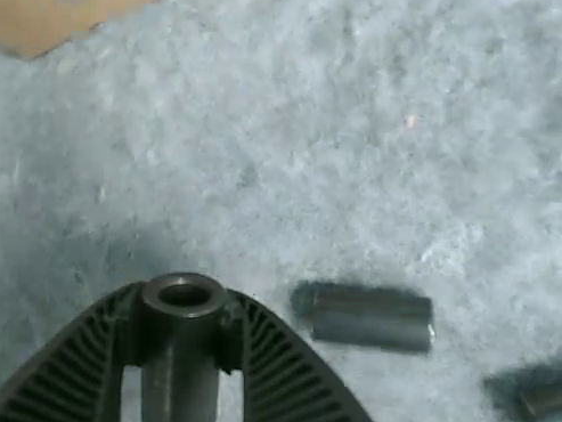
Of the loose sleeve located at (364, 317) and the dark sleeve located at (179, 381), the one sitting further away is the loose sleeve.
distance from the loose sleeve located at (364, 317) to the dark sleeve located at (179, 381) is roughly 64mm
